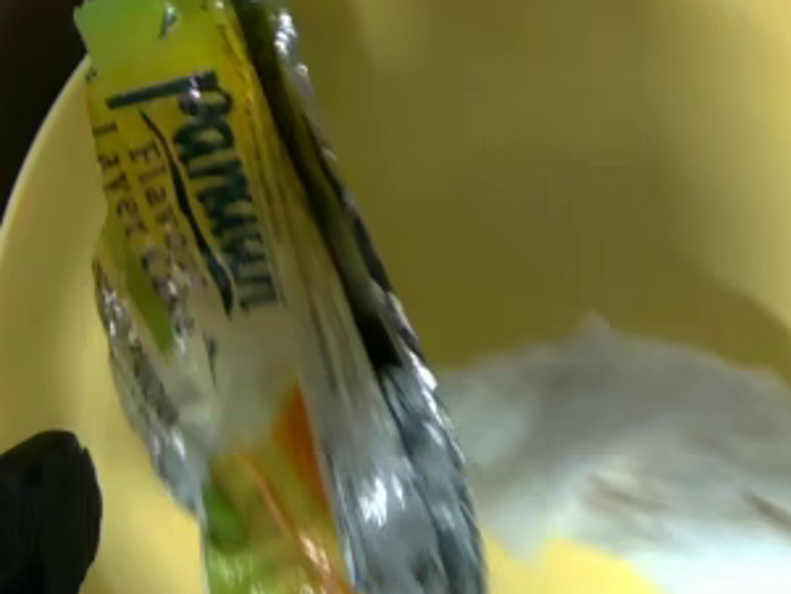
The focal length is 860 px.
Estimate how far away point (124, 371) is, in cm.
14.7
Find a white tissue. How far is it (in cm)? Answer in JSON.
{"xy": [647, 448], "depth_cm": 13.4}
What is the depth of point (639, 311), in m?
0.167
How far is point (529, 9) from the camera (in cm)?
17.5
